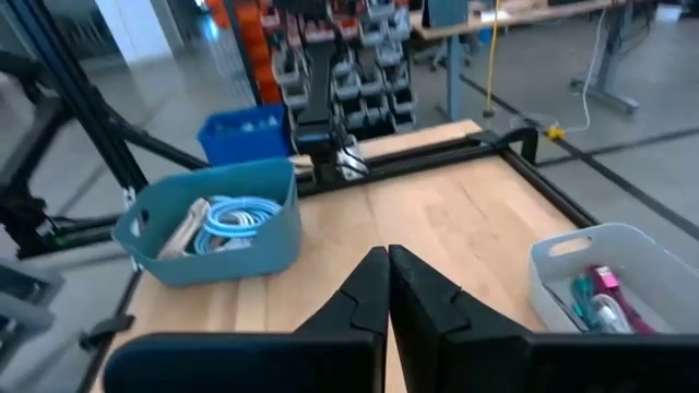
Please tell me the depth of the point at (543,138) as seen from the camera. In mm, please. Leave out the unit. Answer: 2433
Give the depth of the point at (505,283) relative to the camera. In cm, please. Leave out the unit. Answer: 48.9
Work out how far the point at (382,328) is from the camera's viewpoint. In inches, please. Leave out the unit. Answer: 2.4
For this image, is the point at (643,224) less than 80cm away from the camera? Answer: No
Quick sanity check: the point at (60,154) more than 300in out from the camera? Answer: No
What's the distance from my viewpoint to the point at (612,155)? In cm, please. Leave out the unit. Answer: 213.7
